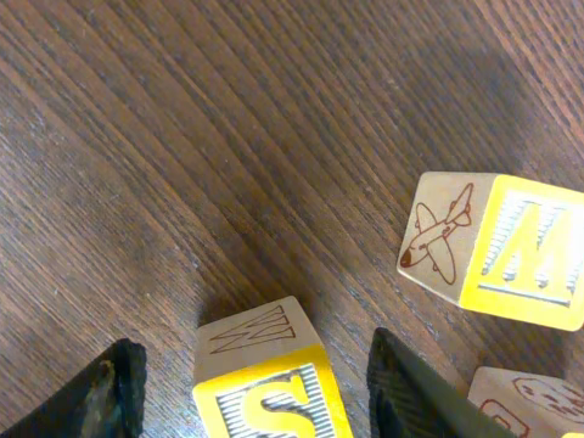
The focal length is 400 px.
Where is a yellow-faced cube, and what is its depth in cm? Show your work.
Pixel: (264, 383)
Opposite edges: (197, 407), (329, 363)
Size in the image = √((329 − 197)² + (407 − 363)²) = 139 px
True size ≈ 3.0 cm
Depth = focal length × true size ÷ size in the image = 400 × 3.0 ÷ 139 = 8.6 cm
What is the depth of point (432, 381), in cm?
6.6
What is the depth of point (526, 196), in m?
0.082
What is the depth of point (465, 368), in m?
0.120
